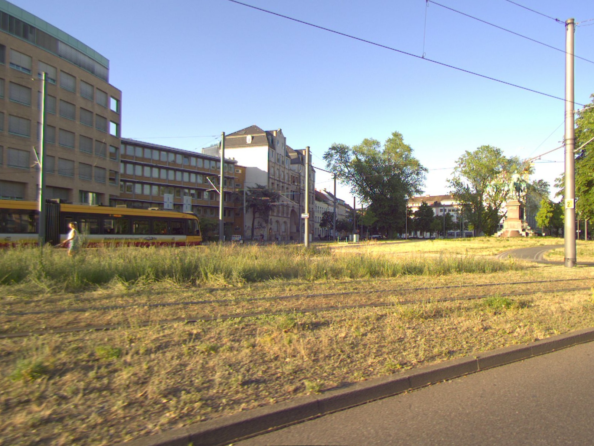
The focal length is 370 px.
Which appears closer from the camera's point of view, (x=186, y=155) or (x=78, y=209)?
(x=78, y=209)

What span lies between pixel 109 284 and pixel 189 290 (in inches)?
70.8

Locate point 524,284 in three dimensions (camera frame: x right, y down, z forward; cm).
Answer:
(641, 165, 1007)

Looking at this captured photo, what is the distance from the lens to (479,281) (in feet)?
35.1

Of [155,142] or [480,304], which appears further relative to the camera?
[155,142]

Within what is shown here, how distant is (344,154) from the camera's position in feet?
238

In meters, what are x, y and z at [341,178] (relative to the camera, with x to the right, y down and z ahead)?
(8.94, -8.47, 72.21)

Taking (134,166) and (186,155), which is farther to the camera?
(186,155)

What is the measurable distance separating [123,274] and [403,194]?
2708 inches

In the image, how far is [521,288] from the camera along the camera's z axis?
918 cm

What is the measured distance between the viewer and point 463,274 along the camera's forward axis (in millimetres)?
12114

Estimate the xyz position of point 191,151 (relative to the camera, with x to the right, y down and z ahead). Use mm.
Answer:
(-19949, -13119, 70184)

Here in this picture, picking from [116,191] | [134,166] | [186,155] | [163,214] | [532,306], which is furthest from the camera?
[186,155]

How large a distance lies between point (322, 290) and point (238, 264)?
2.60 meters

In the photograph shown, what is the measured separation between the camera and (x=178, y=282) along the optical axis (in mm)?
8992

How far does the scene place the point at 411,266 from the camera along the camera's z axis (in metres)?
12.8

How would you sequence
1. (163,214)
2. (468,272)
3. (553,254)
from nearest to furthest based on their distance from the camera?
1. (468,272)
2. (553,254)
3. (163,214)

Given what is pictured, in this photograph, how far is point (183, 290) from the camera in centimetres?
811

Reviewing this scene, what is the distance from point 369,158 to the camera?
7414 centimetres

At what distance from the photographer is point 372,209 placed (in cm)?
7297

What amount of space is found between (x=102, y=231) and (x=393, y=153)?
56.6 m

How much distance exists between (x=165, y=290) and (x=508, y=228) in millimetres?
61529

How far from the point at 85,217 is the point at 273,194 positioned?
49.8 metres
